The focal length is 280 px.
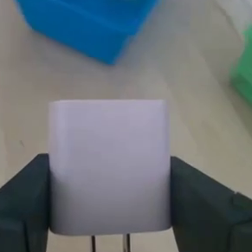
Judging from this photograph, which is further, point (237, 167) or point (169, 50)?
point (169, 50)

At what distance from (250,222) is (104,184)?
4.2 cm

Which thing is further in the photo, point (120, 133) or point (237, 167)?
point (237, 167)

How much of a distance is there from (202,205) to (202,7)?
10.65 inches

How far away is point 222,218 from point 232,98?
0.654 ft

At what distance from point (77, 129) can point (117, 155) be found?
0.016m

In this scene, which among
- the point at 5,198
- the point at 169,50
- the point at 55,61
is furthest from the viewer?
the point at 169,50

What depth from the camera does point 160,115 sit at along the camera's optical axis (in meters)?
0.098

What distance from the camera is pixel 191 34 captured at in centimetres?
28.3

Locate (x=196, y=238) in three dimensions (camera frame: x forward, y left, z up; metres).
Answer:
(0.085, -0.020, -0.033)

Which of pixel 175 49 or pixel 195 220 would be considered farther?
pixel 175 49

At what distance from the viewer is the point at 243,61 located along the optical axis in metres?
0.232

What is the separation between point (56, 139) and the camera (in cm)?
9.0

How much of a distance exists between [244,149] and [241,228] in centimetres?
18.0

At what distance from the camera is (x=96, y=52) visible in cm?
23.4

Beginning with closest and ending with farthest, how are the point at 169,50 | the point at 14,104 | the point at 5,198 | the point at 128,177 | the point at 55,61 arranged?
1. the point at 5,198
2. the point at 128,177
3. the point at 14,104
4. the point at 55,61
5. the point at 169,50

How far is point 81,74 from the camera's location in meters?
0.239

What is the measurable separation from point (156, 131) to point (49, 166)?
0.038 metres

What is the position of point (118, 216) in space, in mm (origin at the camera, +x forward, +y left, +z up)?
(91, 3, -29)

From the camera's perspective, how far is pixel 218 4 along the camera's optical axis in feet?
1.016

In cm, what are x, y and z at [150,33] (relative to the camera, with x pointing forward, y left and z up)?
(27.4, -2.2, 8.9)

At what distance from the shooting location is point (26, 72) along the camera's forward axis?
230 millimetres

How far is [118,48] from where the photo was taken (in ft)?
0.719
